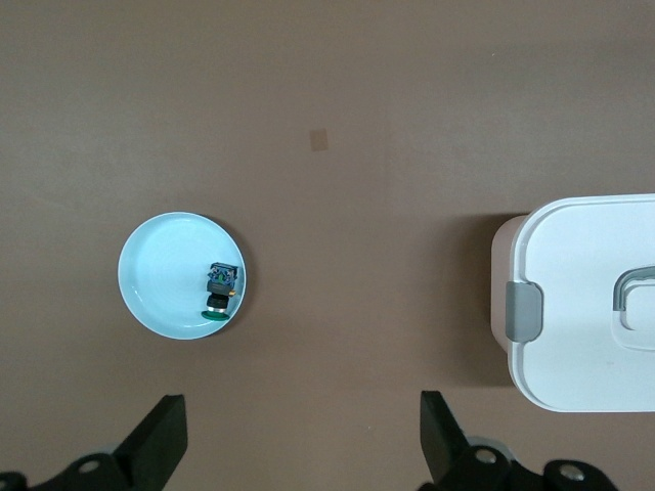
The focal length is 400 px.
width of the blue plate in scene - 18.6cm
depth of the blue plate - 57.8cm
